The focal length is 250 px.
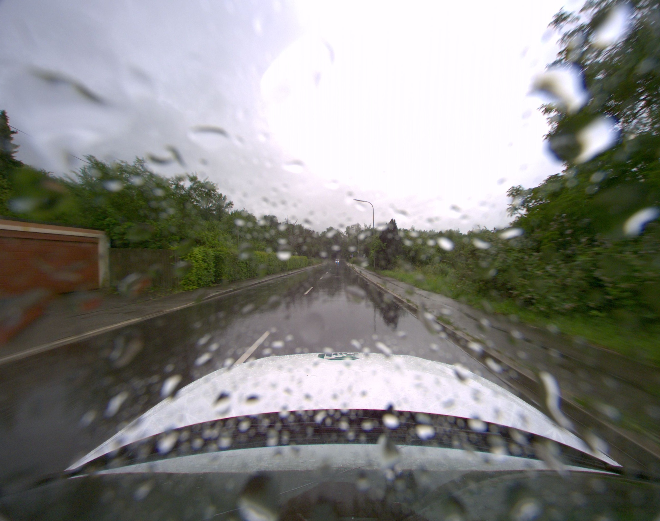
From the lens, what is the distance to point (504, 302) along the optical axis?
6.65m

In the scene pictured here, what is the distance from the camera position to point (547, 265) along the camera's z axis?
6826mm

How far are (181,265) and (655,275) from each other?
1472 centimetres

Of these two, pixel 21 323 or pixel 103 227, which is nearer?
pixel 21 323

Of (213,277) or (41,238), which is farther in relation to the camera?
(213,277)

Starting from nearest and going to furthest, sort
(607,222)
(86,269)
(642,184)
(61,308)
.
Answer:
(642,184) < (607,222) < (61,308) < (86,269)

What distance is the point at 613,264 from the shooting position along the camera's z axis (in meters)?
5.05

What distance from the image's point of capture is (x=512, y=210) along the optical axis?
9359mm

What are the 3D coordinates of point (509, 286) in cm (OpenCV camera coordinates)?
(518, 80, 730)

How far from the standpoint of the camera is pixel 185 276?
1160 centimetres

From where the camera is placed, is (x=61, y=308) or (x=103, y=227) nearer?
(x=61, y=308)

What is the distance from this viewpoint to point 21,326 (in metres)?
5.67

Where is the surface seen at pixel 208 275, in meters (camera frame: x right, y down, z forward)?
(-6.88, 0.89, 13.44)

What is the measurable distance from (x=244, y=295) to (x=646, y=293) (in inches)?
735

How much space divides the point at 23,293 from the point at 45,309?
120 inches

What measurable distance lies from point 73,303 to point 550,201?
1599 cm

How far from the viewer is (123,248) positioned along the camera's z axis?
11848 millimetres

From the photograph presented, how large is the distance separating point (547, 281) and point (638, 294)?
164 cm

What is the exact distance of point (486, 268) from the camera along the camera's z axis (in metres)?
8.16

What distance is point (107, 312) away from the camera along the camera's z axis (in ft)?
23.3

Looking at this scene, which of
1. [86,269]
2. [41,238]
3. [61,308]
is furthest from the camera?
[86,269]

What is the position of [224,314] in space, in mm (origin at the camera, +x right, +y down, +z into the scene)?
(-6673, 3337, 14941)

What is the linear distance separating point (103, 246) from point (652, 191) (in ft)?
62.4
